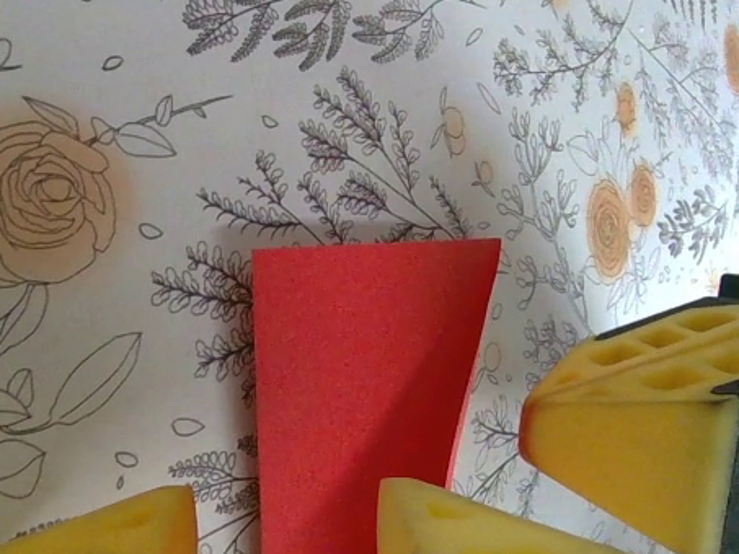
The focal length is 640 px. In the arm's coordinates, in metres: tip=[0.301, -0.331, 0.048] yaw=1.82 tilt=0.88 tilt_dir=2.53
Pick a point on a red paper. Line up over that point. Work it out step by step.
Red paper: pixel (366, 329)
Going straight down, the gripper lands at: (174, 481)
Gap right in the image: about 0.038 m
Gap up in the image: about 0.027 m
Image right, in the arm's axes = (cos(yaw), sin(yaw)) = (cos(1.82), sin(1.82)) = (-0.247, 0.969)
Image up, in the arm's axes = (-sin(yaw), cos(yaw)) = (-0.969, -0.247)
Move = gap right * image right + gap up * image up = 0.038 * (-0.247, 0.969) + 0.027 * (-0.969, -0.247) = (-0.036, 0.030) m
Goal = tip + move = (0.301, -0.331) + (-0.036, 0.030) = (0.265, -0.301) m
Length of the move = sqrt((-0.036)^2 + 0.030^2) = 0.047 m
Lined up before the move (within 0.02 m)? 0.047 >= 0.02, so no
